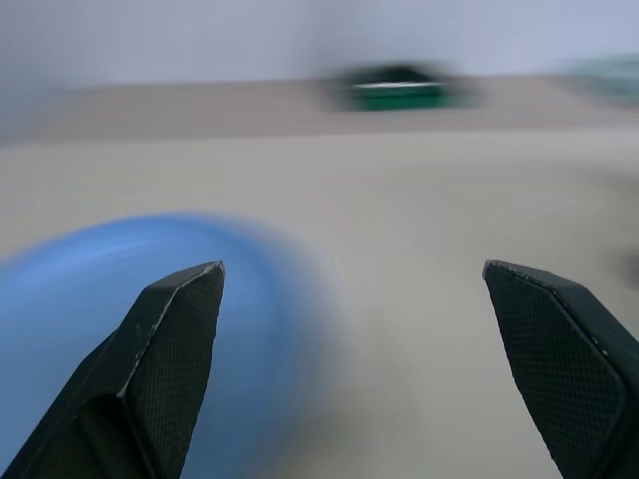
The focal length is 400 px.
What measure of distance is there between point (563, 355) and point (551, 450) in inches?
0.78

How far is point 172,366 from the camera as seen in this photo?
0.069 m

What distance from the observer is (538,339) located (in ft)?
0.254

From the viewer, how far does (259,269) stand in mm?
245

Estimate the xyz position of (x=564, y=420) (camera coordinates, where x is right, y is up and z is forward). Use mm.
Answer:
(44, -32, 69)

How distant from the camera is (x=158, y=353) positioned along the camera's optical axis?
0.065m

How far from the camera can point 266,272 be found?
0.798 feet

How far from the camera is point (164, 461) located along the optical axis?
0.215ft

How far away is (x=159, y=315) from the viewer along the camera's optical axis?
0.222ft

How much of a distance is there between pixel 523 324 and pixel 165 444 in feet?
0.242

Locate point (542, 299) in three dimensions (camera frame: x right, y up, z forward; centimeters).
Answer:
(4.3, -1.2, 7.6)

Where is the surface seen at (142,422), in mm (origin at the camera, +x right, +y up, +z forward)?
(-28, -28, 60)

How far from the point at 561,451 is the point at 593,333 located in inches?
0.95

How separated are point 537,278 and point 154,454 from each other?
0.078 metres

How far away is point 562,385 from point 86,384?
0.261ft

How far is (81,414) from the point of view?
0.055 meters

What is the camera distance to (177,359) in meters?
0.071
